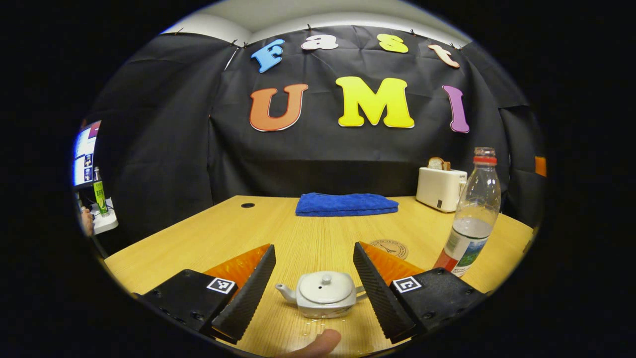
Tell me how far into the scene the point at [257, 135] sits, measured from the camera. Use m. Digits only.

0.666

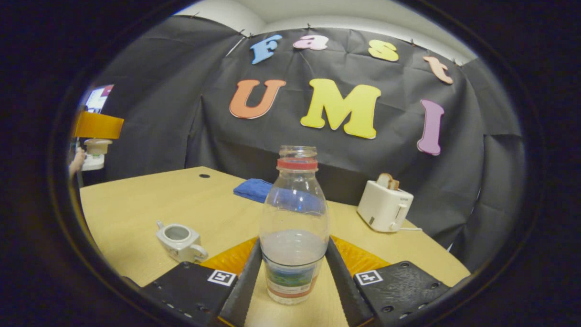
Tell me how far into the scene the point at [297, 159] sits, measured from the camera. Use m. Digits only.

0.107

